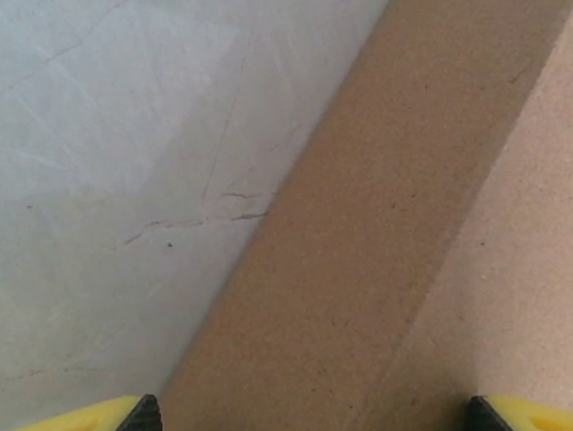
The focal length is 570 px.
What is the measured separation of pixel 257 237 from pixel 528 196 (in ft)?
0.175

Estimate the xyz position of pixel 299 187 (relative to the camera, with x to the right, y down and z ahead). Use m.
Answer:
(0.003, -0.006, 0.116)

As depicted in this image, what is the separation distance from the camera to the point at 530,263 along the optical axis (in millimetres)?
94

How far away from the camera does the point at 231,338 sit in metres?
0.107

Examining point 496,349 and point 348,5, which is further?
point 348,5

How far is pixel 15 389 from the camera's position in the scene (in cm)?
9.8

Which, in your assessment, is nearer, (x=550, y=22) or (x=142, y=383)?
(x=550, y=22)

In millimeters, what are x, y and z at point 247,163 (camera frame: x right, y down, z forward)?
(-8, -11, 116)

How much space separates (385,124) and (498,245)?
32mm

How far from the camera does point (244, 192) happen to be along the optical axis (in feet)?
0.382

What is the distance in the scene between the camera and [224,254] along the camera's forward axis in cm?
11.6

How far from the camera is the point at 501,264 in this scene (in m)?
0.090

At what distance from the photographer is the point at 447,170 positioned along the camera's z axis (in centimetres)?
8.9

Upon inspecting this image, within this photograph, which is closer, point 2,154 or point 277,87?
point 2,154

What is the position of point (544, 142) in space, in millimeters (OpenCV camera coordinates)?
(42, -12, 90)

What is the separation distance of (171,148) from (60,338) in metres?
0.039

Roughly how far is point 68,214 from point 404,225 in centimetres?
5.6

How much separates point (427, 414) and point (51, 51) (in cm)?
8.2

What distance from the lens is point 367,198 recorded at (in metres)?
0.100

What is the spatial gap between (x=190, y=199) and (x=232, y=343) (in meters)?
0.028

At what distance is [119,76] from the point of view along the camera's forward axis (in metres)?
0.098
